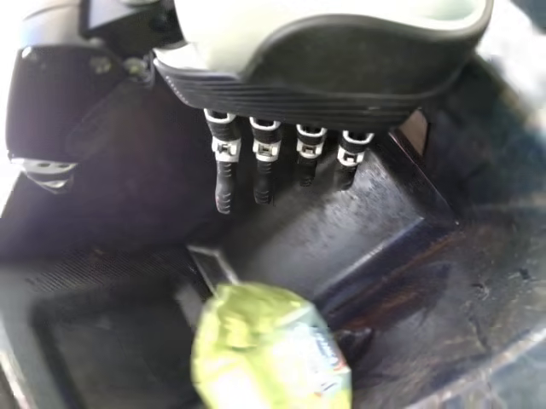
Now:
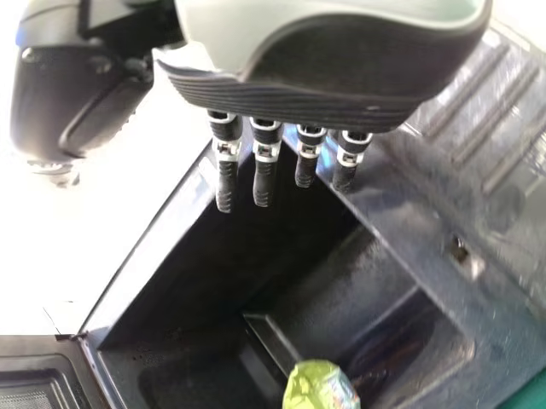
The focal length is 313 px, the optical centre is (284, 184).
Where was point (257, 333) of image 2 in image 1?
[203, 272]
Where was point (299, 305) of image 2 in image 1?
[258, 241]
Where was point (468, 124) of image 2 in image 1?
out of view
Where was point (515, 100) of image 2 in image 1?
out of view
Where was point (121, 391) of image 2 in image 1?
[4, 322]
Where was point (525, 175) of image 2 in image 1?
out of view
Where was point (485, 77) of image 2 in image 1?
out of view
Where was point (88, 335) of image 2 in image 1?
out of view
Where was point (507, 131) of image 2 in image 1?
out of view
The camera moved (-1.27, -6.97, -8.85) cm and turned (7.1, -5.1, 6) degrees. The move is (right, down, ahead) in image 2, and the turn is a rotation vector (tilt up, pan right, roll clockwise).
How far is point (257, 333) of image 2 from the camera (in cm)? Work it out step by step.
In image 1: (203, 272)
Lens distortion: too large to triangulate
Depth ≈ 47.6 cm
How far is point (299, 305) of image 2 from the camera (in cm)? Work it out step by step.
In image 1: (258, 241)
Lens distortion: too large to triangulate
Depth ≈ 47.1 cm
